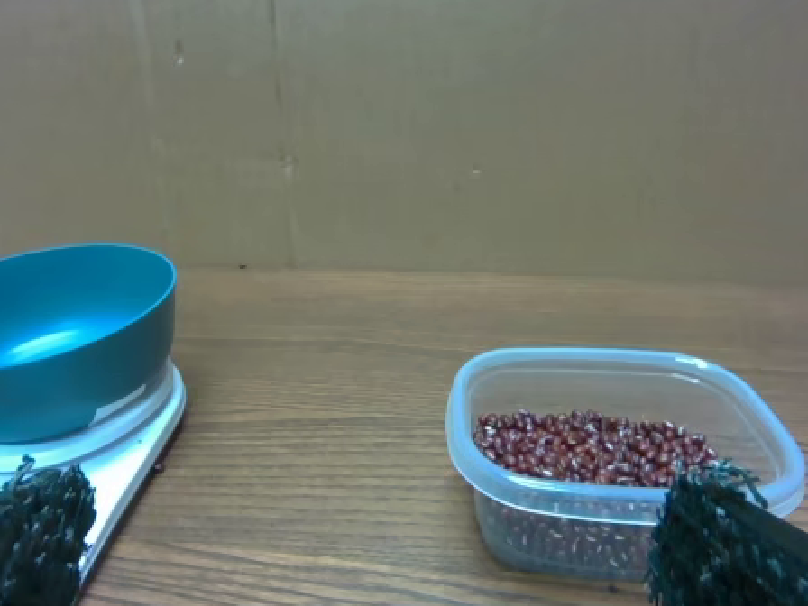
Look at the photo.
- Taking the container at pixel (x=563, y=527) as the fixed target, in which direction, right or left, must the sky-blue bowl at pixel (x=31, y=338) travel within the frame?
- Right
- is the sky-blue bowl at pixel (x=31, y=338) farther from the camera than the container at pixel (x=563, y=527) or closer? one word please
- Farther
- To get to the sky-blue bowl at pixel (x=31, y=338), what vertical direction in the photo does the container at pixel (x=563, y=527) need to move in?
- Up
